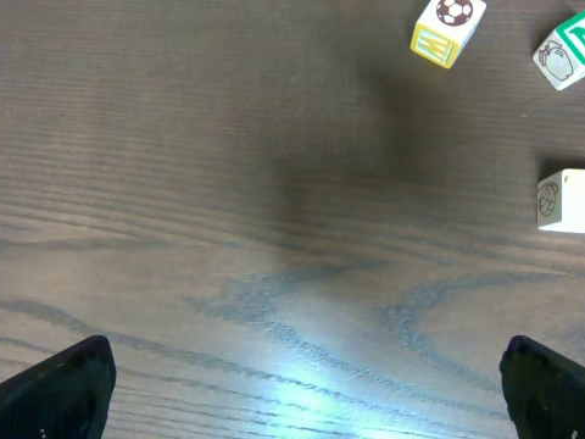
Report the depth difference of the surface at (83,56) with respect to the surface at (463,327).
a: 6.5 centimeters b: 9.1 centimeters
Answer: a
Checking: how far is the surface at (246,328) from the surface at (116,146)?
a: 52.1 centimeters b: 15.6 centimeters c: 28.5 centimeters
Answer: b
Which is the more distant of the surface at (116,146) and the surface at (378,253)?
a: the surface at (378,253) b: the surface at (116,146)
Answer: b
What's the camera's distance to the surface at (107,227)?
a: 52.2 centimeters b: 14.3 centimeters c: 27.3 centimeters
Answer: c
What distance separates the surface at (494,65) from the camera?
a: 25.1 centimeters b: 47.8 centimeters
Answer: a
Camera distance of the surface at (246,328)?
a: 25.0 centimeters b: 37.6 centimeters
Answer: a
